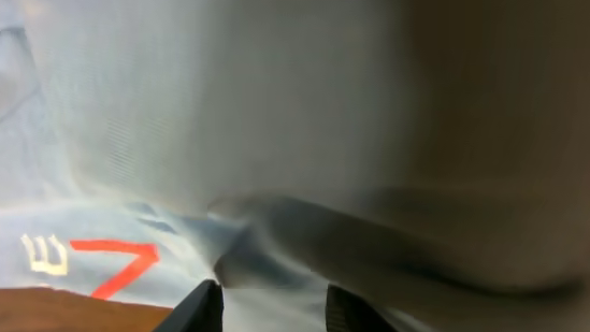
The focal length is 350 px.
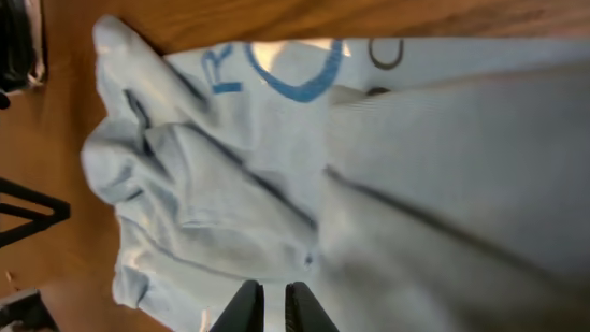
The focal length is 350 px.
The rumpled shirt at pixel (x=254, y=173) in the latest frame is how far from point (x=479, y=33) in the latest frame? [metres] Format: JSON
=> {"estimate_m": 0.130}
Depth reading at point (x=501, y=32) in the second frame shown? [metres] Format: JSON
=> {"estimate_m": 0.117}
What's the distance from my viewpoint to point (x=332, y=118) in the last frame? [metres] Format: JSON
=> {"estimate_m": 0.152}
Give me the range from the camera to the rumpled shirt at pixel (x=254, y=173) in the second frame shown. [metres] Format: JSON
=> {"estimate_m": 0.205}
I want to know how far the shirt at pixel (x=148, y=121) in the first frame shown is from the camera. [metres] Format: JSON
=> {"estimate_m": 0.104}
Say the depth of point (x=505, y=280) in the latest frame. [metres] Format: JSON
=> {"estimate_m": 0.112}
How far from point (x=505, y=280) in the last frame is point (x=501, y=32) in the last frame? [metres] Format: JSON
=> {"estimate_m": 0.079}
